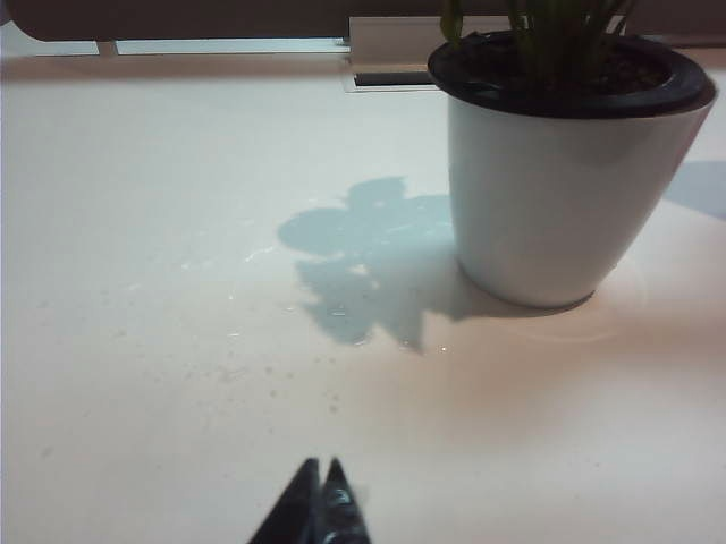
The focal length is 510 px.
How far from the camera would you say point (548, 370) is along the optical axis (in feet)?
0.893

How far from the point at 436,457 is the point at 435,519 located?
28 mm

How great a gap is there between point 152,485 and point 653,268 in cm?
32.1

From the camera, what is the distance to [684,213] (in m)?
0.399

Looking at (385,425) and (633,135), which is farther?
(385,425)

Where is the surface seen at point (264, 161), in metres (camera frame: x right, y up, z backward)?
(-0.095, 0.099, -0.456)

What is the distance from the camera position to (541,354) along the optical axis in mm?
281

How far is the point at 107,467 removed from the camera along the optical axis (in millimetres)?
224

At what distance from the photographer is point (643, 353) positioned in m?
0.283

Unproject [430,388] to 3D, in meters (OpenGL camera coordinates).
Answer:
(0.029, -0.058, -0.261)

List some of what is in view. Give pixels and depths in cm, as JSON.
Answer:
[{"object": "white pot", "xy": [562, 187], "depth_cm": 24.0}]

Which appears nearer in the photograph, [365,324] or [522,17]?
[522,17]

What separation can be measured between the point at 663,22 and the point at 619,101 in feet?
2.249

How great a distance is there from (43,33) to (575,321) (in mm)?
740

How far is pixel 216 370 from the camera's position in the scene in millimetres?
268

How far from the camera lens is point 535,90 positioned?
0.240m

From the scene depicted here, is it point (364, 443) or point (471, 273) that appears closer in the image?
point (364, 443)

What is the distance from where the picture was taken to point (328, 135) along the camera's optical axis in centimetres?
50.3
